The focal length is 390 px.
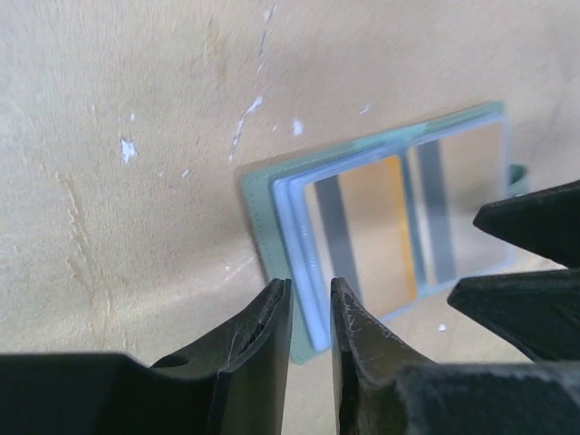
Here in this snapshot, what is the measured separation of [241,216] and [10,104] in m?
0.090

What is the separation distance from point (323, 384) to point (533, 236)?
0.451 ft

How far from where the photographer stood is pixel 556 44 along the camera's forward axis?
0.228 meters

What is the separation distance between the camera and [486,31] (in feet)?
0.674

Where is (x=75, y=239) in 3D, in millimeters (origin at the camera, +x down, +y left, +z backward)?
(8, 81, -157)

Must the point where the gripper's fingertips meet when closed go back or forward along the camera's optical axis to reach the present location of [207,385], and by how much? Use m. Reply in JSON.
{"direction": "back", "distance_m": 0.094}

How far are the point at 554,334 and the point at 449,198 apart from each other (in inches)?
3.95

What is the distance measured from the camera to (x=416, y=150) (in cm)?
19.8

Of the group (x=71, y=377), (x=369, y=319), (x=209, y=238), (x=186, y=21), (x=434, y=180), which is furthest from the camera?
(x=434, y=180)

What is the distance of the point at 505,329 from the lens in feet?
0.433

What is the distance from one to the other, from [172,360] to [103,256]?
0.103 metres

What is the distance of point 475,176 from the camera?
0.215 meters

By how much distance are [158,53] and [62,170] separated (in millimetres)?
55

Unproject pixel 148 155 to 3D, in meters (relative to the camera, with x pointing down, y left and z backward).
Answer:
(-0.024, 0.055, -0.159)

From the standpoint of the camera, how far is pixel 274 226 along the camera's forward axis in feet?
0.597

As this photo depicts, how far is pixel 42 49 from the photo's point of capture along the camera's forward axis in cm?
14.0

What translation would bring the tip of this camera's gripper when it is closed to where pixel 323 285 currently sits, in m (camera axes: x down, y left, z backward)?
(0.007, -0.009, -0.045)

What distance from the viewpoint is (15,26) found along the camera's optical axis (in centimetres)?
13.6

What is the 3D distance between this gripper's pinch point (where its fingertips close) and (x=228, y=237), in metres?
0.050

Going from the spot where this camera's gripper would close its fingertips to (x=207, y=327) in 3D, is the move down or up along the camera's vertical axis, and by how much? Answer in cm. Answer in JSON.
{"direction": "down", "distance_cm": 2.5}

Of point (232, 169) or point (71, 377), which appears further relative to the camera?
point (232, 169)

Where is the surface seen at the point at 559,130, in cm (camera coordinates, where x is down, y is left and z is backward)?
(-6.0, -18.4, -24.7)

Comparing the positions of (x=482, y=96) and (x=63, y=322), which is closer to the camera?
(x=63, y=322)

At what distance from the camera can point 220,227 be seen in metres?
0.177

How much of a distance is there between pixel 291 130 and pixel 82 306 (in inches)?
4.44

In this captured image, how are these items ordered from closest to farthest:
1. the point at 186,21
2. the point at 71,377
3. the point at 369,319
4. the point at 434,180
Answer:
1. the point at 71,377
2. the point at 369,319
3. the point at 186,21
4. the point at 434,180

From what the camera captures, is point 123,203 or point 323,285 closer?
point 123,203
